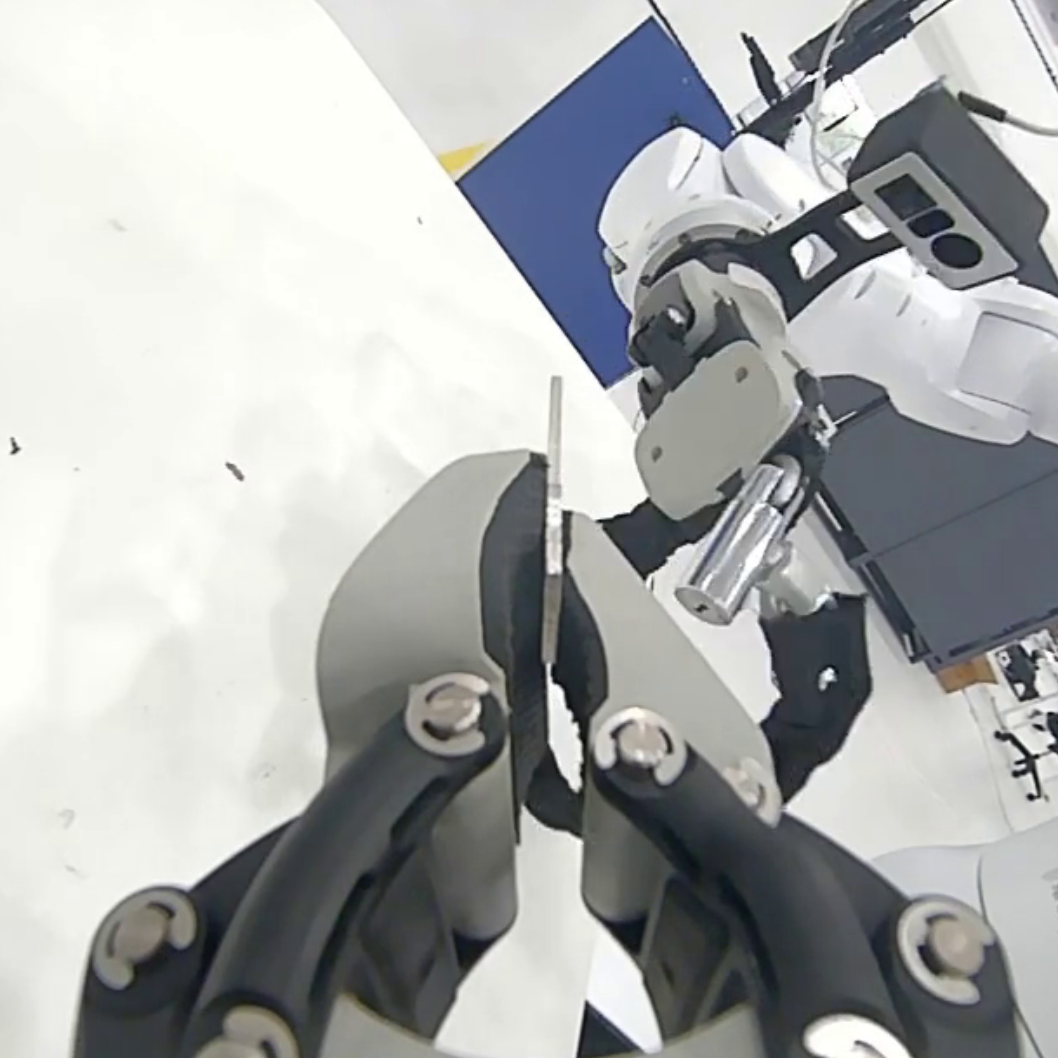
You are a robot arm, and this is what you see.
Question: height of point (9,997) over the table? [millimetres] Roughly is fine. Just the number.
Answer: 0

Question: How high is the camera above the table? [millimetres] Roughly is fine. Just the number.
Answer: 256

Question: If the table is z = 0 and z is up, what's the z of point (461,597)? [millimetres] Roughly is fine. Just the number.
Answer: 199

